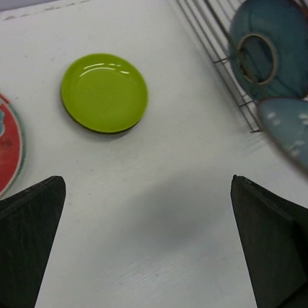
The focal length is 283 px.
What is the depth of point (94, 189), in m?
0.47
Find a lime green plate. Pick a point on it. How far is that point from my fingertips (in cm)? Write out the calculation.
Where the fingertips would meet: pixel (146, 181), depth ≈ 14.9 cm
Lime green plate: pixel (104, 91), depth ≈ 50.1 cm
Ahead = object depth - fingertip depth = 50.1 - 14.9 = 35.2 cm
Right of the fingertips ≈ -8.9 cm
Down from the fingertips ≈ -12.1 cm
Distance = √(ahead² + right² + down²) = √(35.2² + (-8.9)² + (-12.1)²) = 38.3 cm
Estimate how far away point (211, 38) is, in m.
0.64
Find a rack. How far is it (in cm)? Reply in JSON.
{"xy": [213, 24], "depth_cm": 65.3}
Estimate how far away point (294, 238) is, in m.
0.08
